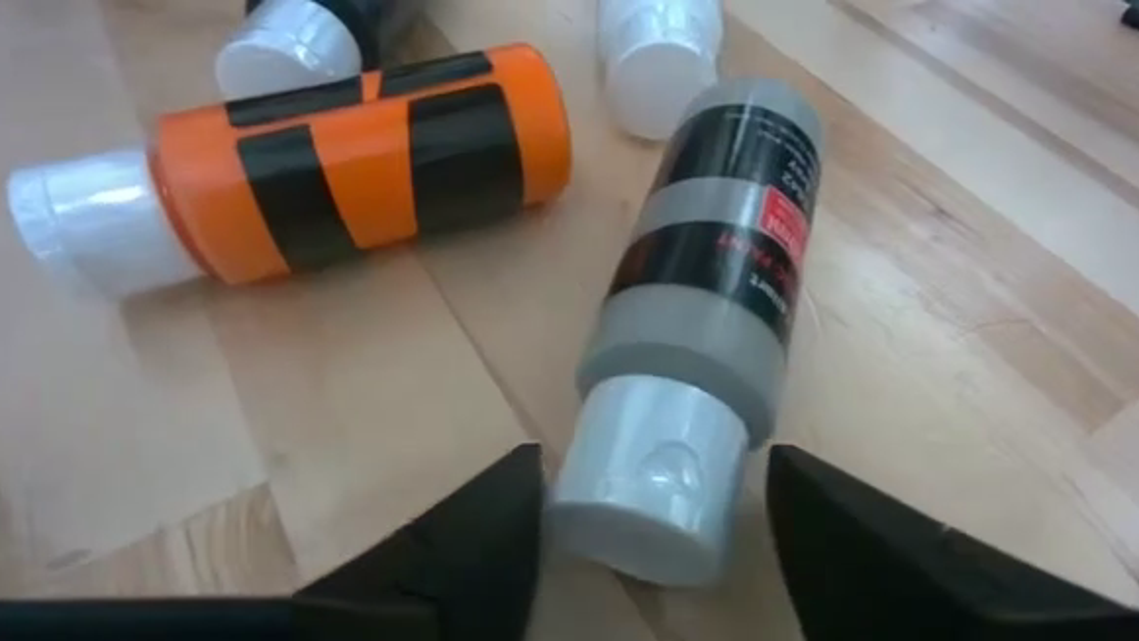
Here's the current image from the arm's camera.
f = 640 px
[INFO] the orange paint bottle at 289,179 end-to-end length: 3.8 inches.
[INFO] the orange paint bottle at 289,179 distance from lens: 4.4 inches.
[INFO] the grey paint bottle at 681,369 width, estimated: 1.2 inches.
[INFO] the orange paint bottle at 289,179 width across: 1.3 inches.
